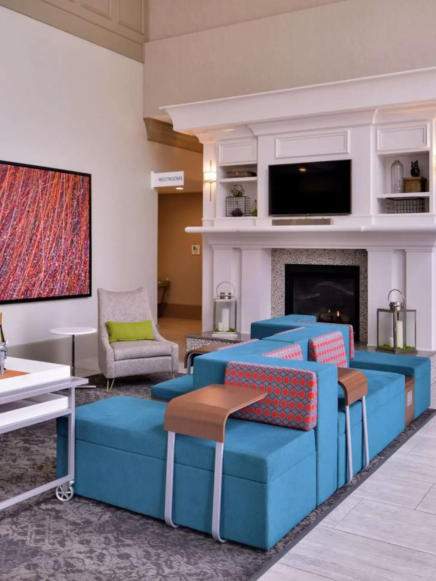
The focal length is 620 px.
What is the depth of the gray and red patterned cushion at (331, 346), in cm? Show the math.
Opposite edges: (309, 354), (347, 354)
Real size: about 27.0 cm
Apparent size = 347 - 309 = 38 px
Depth = focal length * real size / apparent size = 620 * 27.0 / 38 = 440.5 cm
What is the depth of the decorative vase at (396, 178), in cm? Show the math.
Opposite edges: (396, 159), (396, 193)
Real size: about 37.1 cm
Apparent size = 193 - 159 = 34 px
Depth = focal length * real size / apparent size = 620 * 37.1 / 34 = 676.5 cm
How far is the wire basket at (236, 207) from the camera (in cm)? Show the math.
Opposite edges: (224, 206), (251, 206)
Real size: about 33.7 cm
Apparent size = 251 - 224 = 27 px
Depth = focal length * real size / apparent size = 620 * 33.7 / 27 = 773.9 cm
